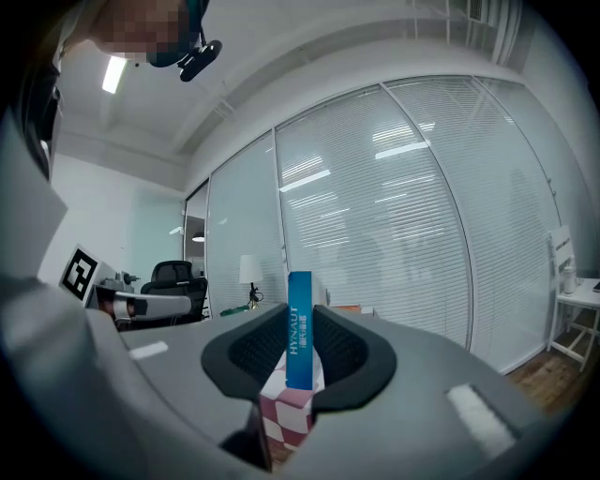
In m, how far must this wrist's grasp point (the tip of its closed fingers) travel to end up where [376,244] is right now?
0.734

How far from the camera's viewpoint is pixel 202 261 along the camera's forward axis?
5.159 feet

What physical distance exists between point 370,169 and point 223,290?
157.6cm

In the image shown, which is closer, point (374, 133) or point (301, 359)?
point (301, 359)

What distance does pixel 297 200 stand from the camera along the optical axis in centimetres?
97.8

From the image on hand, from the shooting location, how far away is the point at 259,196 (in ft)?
3.755

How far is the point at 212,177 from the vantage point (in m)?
1.617

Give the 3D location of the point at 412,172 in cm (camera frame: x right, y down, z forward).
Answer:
(63.0, -37.6, 65.4)

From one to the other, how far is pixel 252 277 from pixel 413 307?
92.4cm

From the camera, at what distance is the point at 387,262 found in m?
0.677

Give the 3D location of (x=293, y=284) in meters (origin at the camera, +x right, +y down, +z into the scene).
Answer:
(-0.007, 0.039, 0.112)

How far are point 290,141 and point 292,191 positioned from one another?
1.689 feet

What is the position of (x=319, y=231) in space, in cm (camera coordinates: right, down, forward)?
(10.3, -3.8, 87.9)

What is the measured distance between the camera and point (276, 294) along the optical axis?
0.955 metres

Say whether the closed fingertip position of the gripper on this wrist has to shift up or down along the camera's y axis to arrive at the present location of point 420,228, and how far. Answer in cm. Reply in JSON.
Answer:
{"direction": "up", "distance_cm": 10.0}

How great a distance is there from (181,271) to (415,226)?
4.655 ft

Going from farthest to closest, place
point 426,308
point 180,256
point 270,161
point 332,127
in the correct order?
point 180,256
point 270,161
point 332,127
point 426,308

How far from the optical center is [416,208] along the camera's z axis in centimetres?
63.2

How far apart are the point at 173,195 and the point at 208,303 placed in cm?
196.2

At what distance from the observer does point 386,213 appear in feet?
2.321

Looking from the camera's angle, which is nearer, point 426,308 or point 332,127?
point 426,308

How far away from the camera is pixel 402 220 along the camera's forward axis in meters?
0.664

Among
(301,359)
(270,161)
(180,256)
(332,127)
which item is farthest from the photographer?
(180,256)

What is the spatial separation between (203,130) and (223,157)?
1339 millimetres

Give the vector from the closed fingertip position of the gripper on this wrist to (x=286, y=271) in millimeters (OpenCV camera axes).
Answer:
(-103, 177, 823)

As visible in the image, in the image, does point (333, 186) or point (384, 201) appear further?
point (333, 186)

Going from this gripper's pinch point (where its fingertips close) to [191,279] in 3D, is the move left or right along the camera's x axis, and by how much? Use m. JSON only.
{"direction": "left", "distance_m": 0.769}
